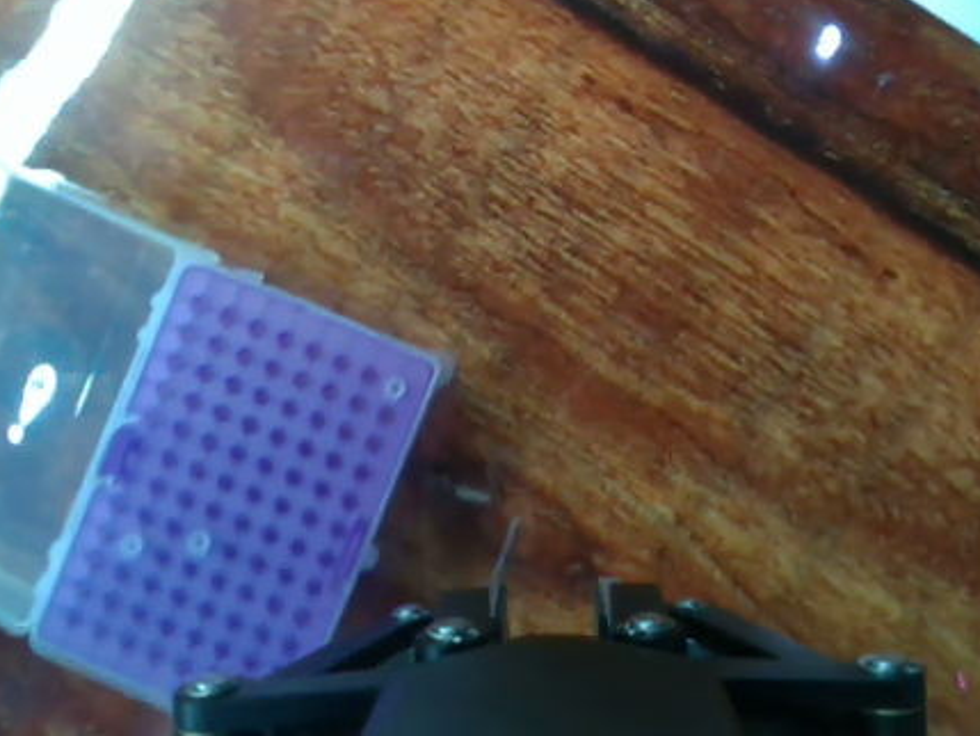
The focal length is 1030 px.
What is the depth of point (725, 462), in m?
0.345
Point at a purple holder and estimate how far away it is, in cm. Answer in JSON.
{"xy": [213, 549], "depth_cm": 30.5}
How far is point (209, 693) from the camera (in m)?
0.116
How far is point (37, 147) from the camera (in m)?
0.359
